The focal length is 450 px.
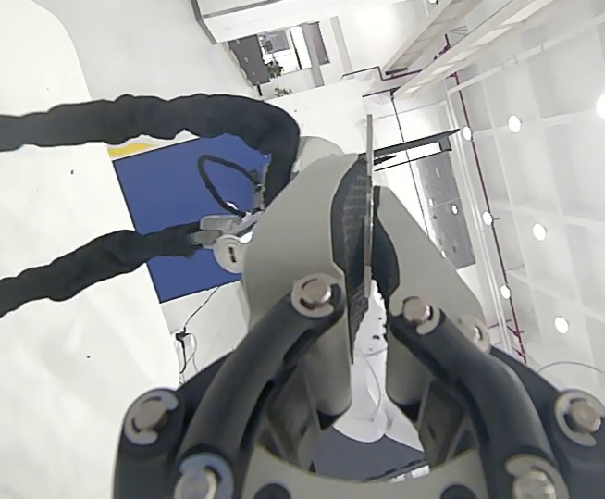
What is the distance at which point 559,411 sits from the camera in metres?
0.07

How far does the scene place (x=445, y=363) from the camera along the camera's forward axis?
0.08 meters

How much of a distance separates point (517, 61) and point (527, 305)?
317.0 centimetres

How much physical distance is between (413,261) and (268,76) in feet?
21.37

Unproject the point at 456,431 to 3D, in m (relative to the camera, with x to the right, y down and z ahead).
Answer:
(0.027, 0.033, 0.079)

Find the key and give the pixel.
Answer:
[369, 160]

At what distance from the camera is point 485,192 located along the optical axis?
596.4 centimetres

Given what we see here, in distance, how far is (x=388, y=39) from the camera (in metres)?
5.99

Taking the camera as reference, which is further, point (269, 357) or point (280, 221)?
point (280, 221)

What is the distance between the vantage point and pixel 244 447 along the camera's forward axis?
7.1 cm

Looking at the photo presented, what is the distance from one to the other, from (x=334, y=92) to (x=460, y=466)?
645.1 centimetres

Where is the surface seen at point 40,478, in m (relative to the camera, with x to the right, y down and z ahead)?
(-0.215, 0.187, 0.409)

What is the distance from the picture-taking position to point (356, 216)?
0.11 meters

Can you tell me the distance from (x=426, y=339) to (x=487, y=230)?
6560 mm

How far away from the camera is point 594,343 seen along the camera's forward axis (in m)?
4.52

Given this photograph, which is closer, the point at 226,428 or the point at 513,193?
the point at 226,428

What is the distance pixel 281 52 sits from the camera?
6016 millimetres

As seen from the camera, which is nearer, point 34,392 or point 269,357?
point 269,357
